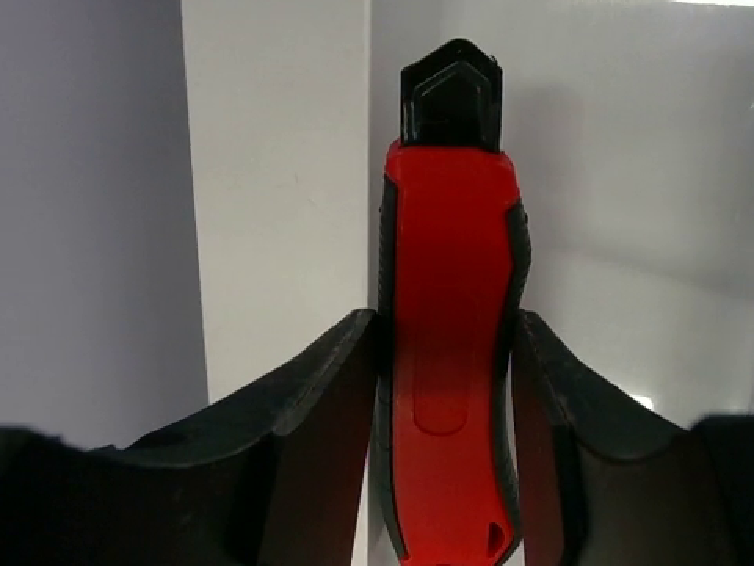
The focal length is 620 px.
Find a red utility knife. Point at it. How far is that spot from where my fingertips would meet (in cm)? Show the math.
Where the fingertips would meet: at (441, 326), depth ~ 14.9 cm
Red utility knife: at (455, 239), depth ~ 12.3 cm
Forward = object depth - fingertip depth = 12.3 - 14.9 = -2.6 cm
Right of the fingertips ~ 0.4 cm
Down from the fingertips ~ -2.0 cm
Total distance = sqrt(forward**2 + right**2 + down**2) = sqrt((-2.6)**2 + 0.4**2 + (-2.0)**2) = 3.3 cm
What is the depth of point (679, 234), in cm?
15.9
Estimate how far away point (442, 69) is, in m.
0.118
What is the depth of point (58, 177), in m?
0.202
